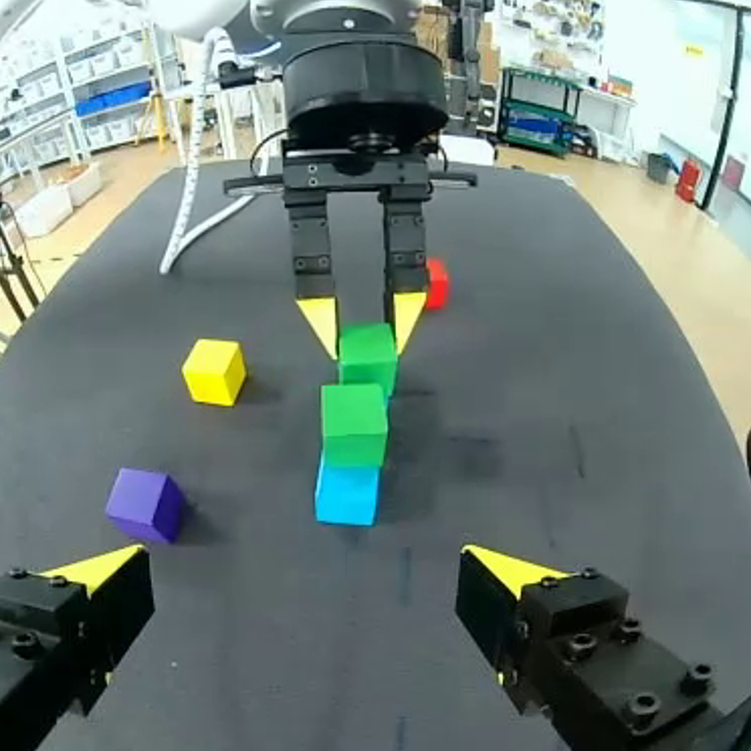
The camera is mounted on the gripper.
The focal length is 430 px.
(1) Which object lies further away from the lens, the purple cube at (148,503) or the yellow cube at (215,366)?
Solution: The yellow cube.
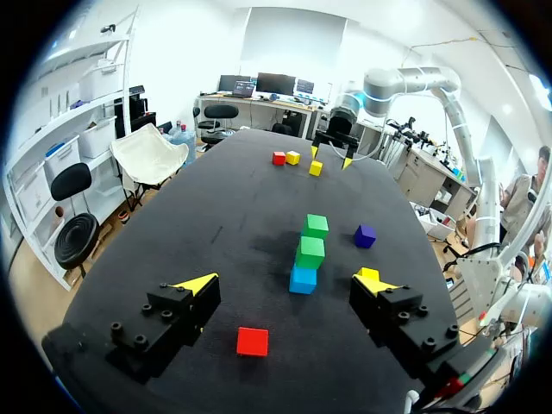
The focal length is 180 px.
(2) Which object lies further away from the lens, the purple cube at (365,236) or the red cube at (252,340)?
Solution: The purple cube.
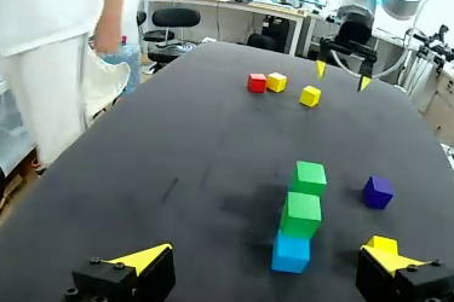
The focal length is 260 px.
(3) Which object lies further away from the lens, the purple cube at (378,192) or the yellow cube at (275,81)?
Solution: The yellow cube.
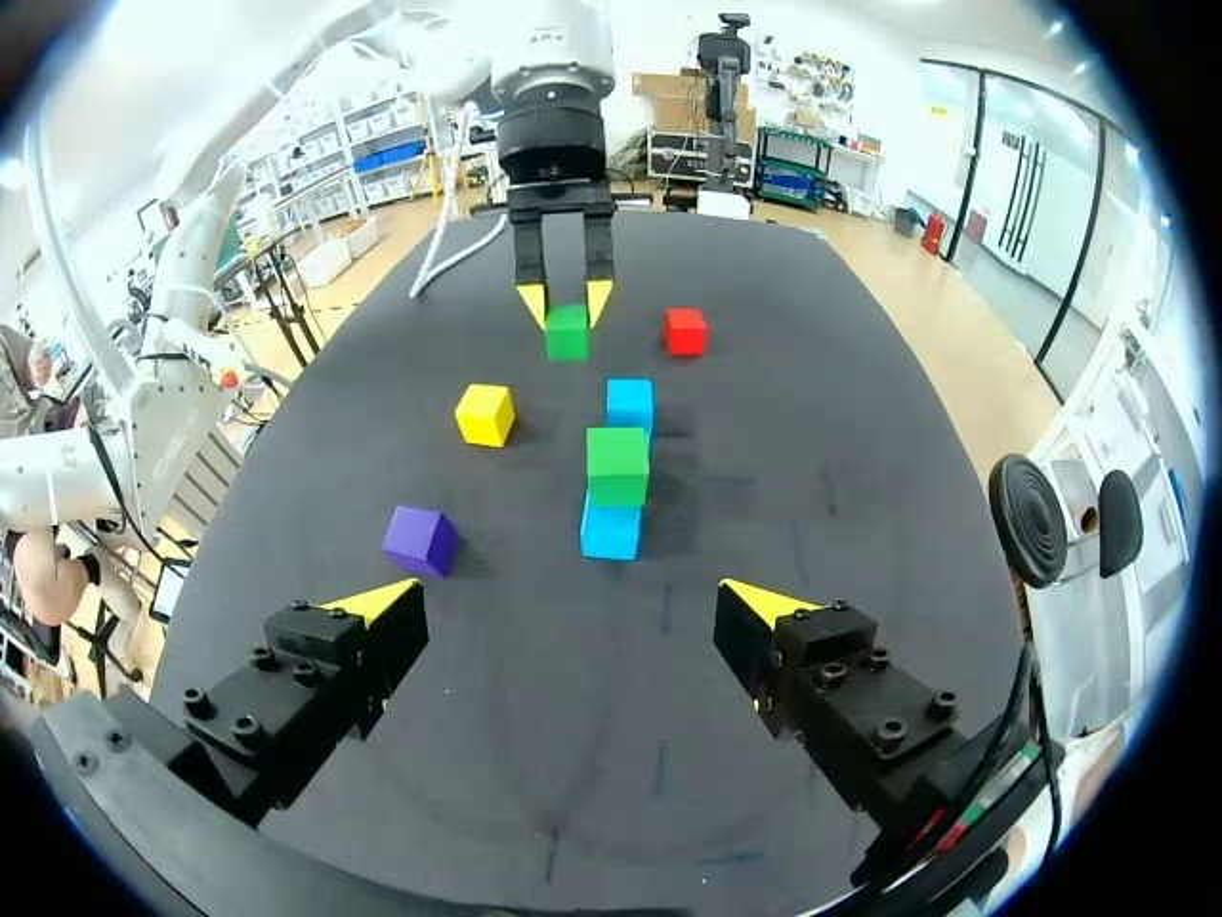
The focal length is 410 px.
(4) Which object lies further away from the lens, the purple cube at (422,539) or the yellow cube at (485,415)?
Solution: The yellow cube.
